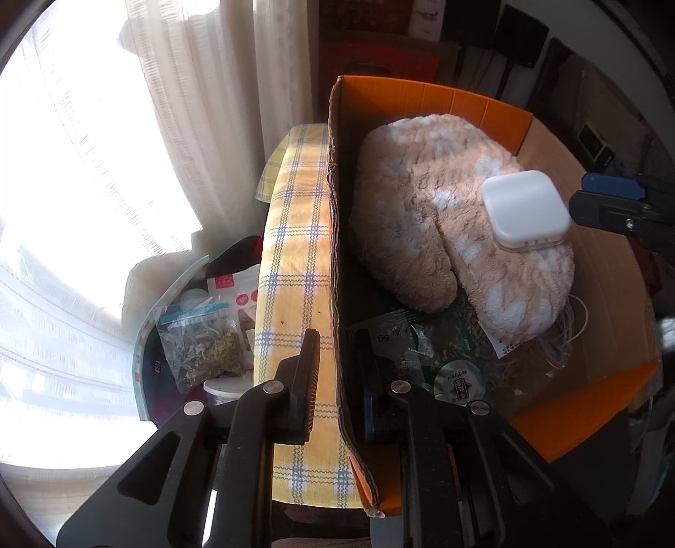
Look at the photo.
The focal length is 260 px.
[request] Seen from the camera, which is farther off, the open cardboard box at x=460, y=99 or the dark packet at x=405, y=346?
1: the open cardboard box
2: the dark packet
[reply] 1
[request] Seen from the camera, which is farther off, the yellow plaid cloth at x=295, y=253 or the white square plastic case at x=525, y=207?
1: the white square plastic case
2: the yellow plaid cloth
[reply] 2
[request] Seen from the camera, which is farther off, the foil-lidded tub at x=460, y=384 or point x=326, y=217?
1: point x=326, y=217
2: the foil-lidded tub at x=460, y=384
[reply] 1
